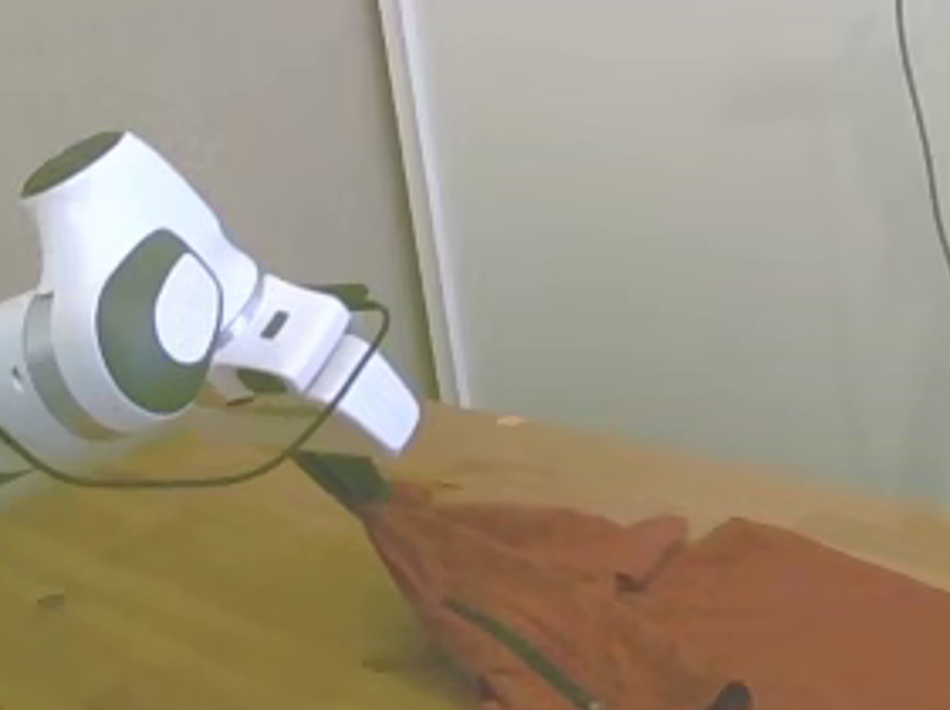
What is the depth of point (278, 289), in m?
0.831
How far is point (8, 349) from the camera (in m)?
0.711
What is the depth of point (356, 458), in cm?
90.5
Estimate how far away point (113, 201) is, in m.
0.738
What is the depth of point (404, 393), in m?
0.828
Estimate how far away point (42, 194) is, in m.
0.744
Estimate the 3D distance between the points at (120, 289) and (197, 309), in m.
0.049
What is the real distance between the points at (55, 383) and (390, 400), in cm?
20.5
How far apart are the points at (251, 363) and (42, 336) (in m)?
0.135
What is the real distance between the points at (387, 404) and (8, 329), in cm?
22.4
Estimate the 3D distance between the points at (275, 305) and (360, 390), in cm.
7.4
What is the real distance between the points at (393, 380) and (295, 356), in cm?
6.7
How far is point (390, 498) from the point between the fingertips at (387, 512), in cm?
1.6
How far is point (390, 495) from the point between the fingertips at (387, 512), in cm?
1.8
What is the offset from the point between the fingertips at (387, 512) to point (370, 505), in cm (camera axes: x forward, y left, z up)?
-2.6, 1.0, 1.0
